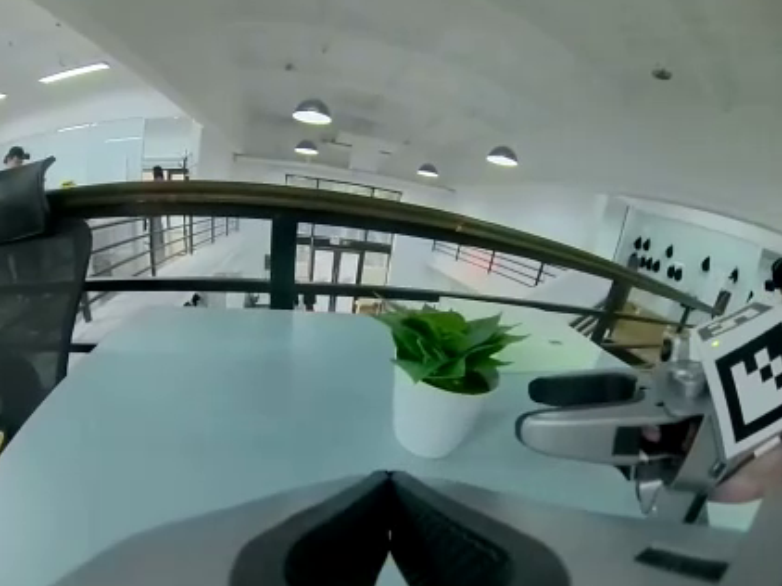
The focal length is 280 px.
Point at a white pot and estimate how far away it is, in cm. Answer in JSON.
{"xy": [440, 394], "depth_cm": 22.4}
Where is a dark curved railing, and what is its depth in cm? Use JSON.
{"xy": [345, 201], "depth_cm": 59.0}
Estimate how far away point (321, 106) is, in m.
2.844
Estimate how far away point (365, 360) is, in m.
0.453
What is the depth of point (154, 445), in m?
0.221
